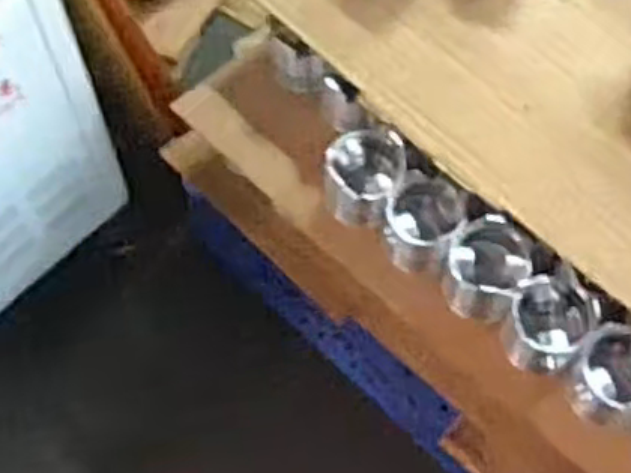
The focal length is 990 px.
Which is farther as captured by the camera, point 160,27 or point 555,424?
point 160,27

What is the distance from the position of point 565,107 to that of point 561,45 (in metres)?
0.088

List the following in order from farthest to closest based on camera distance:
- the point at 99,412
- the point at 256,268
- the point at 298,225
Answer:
1. the point at 99,412
2. the point at 256,268
3. the point at 298,225

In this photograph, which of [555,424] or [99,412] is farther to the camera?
[99,412]

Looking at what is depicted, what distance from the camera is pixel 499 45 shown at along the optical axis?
1.209 m

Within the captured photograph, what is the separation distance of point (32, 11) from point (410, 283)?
0.538 meters

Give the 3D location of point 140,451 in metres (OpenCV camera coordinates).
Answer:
(-0.289, 0.356, 1.669)

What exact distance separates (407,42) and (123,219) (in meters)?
0.573

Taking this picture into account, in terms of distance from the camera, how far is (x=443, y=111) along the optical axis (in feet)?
3.860

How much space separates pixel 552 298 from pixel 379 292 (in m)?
0.239

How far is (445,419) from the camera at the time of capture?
129.4 cm

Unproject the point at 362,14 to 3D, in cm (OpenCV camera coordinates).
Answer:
(6.1, -28.4, 126.1)

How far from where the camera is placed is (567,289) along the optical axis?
1107 mm

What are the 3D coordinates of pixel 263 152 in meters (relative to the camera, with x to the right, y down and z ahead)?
(-0.066, -0.109, 1.286)

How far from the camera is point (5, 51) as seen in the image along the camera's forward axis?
3.705ft

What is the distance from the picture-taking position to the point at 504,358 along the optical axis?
1.149m

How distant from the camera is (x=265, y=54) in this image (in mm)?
1296

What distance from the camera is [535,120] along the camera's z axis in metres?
1.165

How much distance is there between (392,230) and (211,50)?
68.4 cm

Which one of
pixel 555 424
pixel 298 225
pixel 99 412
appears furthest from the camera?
pixel 99 412

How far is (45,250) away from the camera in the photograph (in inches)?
57.76

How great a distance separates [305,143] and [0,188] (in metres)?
0.391

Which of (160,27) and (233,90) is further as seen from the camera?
(160,27)
